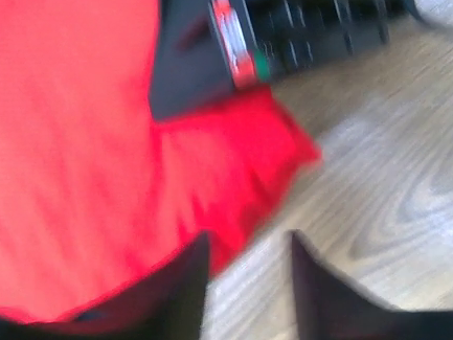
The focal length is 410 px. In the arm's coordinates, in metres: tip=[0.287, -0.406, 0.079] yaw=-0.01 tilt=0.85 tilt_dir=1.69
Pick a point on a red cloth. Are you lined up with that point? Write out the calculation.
Red cloth: pixel (64, 196)
Spot straight below the gripper: (270, 221)
Offset right in the image ≈ -0.116 m
Offset up in the image ≈ 0.012 m
Image right, in the arm's axes = (cos(yaw), sin(yaw)) = (cos(-0.01), sin(-0.01)) = (1.000, -0.010)
Image up, in the arm's axes = (-sin(yaw), cos(yaw)) = (0.010, 1.000)
Move = offset right * image right + offset up * image up = -0.116 * (1.000, -0.010) + 0.012 * (0.010, 1.000) = (-0.116, 0.013) m
Target = tip + move = (0.287, -0.406) + (-0.116, 0.013) = (0.171, -0.393) m
Distance to move = sqrt((-0.116)^2 + 0.013^2) = 0.117 m
Lined up (within 0.02 m)? 0.117 >= 0.02, so no
